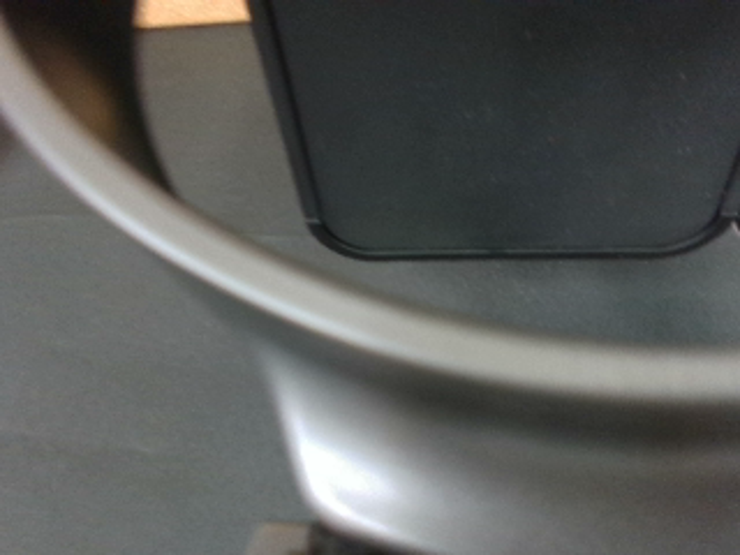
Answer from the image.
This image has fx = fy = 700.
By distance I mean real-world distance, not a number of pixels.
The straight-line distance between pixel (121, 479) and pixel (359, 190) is 17cm.
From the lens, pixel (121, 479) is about 29cm away.
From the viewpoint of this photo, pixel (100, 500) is 28cm away.
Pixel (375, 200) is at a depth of 20cm.
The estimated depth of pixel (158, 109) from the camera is 45cm.
